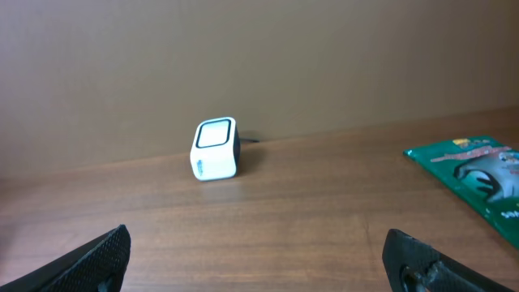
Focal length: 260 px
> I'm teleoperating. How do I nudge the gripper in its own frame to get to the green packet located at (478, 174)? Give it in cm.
30.5cm to the right / 11.5cm down / 24.1cm forward.
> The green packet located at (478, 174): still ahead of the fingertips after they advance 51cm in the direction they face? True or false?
False.
